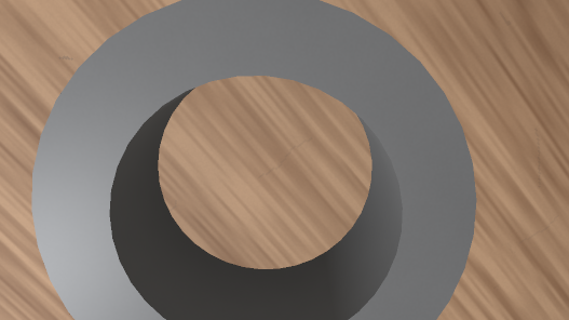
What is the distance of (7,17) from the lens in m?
0.161

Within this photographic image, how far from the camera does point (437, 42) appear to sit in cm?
16.1

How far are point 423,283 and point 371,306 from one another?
0.016 m

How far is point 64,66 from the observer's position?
6.48 inches

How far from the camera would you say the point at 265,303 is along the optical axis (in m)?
0.160

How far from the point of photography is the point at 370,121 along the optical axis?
120 millimetres

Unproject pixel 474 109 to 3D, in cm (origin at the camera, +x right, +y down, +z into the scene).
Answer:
(6.6, -1.8, 16.7)

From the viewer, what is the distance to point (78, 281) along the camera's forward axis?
131 mm

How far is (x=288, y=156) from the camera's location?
0.172 meters

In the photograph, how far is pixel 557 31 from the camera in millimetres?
160

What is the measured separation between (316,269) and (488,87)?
8.7 cm

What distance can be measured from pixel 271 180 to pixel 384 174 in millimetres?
45

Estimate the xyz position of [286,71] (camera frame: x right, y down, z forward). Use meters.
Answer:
(0.001, -0.021, 0.117)

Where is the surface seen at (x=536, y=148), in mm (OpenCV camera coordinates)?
(90, -4, 170)

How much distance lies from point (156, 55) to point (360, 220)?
0.094m

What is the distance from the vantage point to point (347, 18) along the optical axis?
11.4cm
